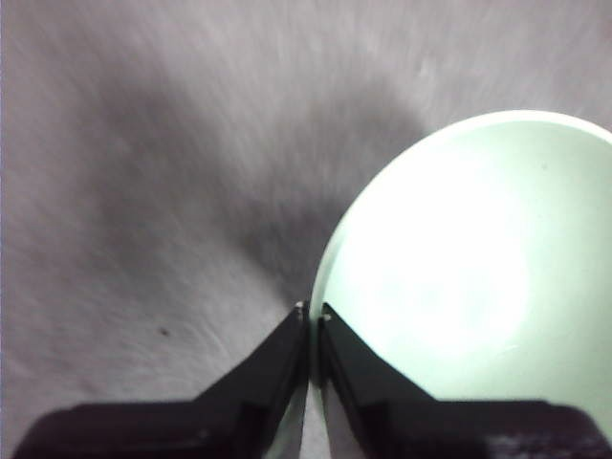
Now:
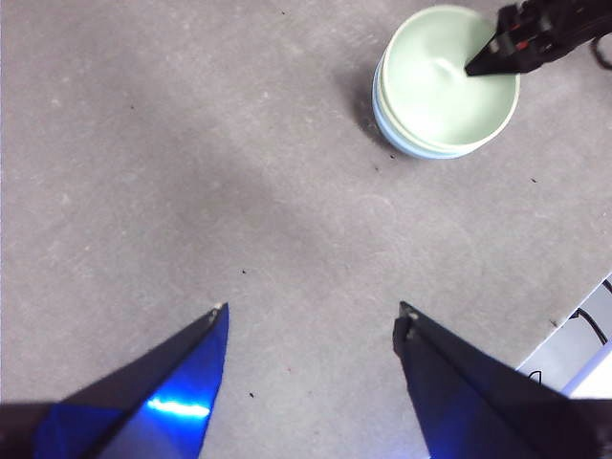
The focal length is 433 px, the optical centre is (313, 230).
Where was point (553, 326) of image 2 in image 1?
out of view
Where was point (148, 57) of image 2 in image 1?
out of view
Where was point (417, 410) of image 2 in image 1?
on the gripper
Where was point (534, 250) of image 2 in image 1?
out of view
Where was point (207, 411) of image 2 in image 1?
on the gripper
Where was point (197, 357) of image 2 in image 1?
on the gripper
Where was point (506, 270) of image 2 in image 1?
out of view
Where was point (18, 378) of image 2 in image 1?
out of view
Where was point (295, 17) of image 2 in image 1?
out of view
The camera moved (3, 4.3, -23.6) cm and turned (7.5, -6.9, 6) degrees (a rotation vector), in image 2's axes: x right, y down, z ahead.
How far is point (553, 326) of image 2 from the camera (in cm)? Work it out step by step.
In image 1: out of view, so can't triangulate
Depth by eye: about 46.0 cm
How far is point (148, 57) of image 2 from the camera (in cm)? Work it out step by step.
In image 1: out of view, so can't triangulate
Depth by eye: about 53.6 cm
